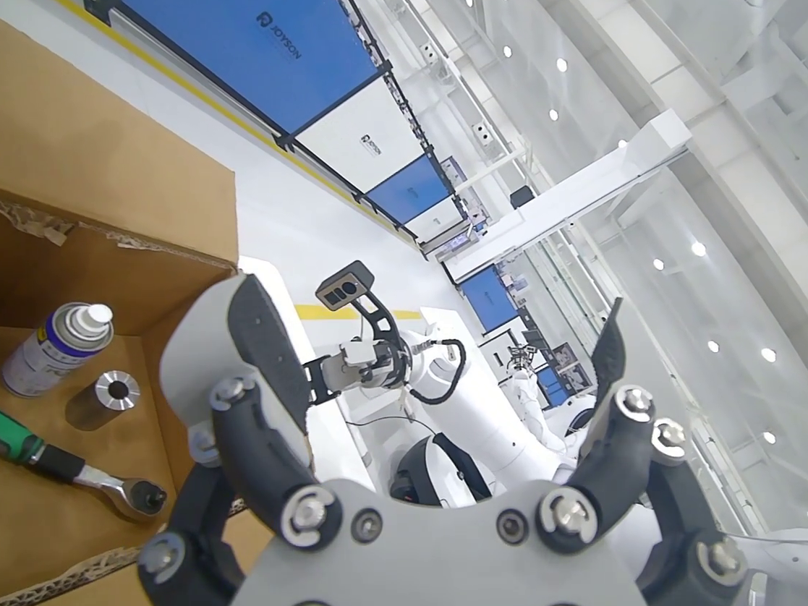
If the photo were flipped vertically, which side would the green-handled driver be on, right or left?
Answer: left
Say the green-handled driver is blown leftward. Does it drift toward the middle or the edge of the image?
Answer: the edge
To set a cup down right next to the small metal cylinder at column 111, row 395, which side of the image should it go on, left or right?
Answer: left
